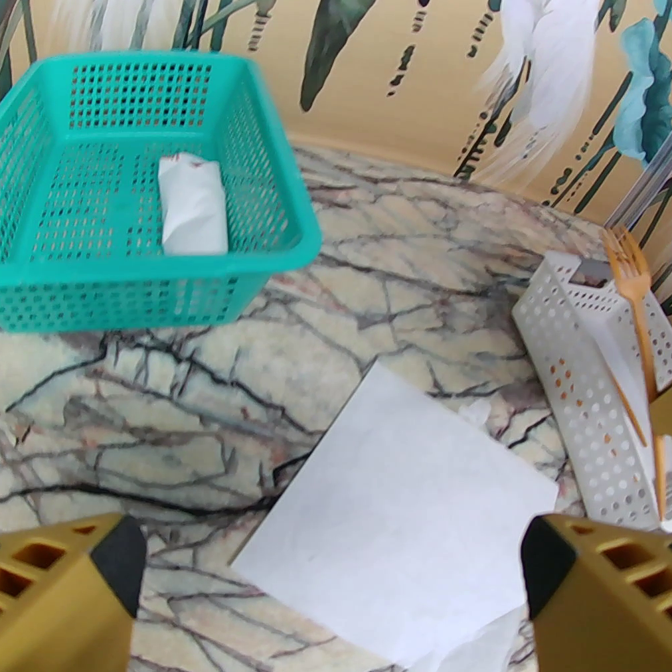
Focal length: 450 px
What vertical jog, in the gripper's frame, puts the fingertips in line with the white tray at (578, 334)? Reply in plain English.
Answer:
Shift 3.3 inches down.
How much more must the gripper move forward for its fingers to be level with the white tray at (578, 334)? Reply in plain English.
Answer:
Roughly 9.3 inches ahead of the tips.
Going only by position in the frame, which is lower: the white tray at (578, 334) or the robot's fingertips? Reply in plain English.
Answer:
In the frame, the robot's fingertips appear lower than the white tray at (578, 334).
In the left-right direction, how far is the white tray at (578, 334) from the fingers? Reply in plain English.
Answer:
Estimate: 9.1 inches to the right.
